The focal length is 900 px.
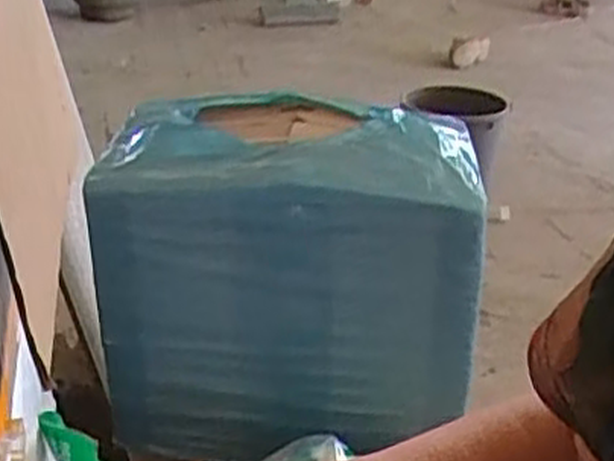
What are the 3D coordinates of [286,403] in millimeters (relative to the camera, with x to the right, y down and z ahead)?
(-23, 197, 1011)

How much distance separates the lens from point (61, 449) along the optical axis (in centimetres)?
72.9

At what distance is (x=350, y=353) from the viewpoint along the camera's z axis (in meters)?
0.981

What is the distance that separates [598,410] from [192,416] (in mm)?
787

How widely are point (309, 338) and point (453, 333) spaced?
0.157 metres

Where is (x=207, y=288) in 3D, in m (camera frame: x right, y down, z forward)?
(-0.107, 0.062, 0.964)

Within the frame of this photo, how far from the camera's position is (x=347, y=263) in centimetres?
94.3

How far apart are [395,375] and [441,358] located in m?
0.053

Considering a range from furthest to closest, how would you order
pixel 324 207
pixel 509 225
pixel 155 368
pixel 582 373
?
pixel 509 225 > pixel 155 368 > pixel 324 207 > pixel 582 373

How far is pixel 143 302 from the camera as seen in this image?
98.1 centimetres

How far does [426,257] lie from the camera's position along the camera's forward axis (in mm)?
941

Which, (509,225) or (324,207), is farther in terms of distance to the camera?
(509,225)

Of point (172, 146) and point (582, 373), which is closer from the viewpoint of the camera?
point (582, 373)

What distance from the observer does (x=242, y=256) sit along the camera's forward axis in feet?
3.111

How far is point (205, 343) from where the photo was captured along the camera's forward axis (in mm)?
993

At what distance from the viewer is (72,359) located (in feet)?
4.670

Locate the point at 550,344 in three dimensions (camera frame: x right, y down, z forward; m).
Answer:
(0.088, 0.041, 0.325)

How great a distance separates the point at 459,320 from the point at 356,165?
0.203 metres

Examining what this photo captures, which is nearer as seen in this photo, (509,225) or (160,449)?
(160,449)

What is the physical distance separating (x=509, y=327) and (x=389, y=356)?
0.955 meters

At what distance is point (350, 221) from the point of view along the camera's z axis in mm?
925

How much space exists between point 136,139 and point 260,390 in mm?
320

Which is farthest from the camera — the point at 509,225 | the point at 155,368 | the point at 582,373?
the point at 509,225
